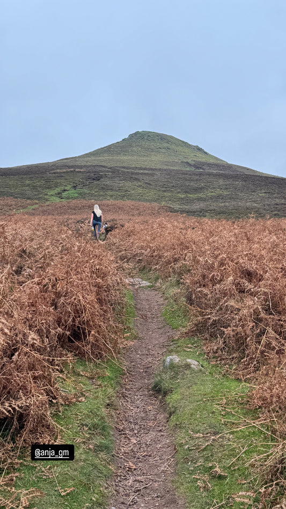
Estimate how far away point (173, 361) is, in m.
6.51
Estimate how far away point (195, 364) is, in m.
6.25
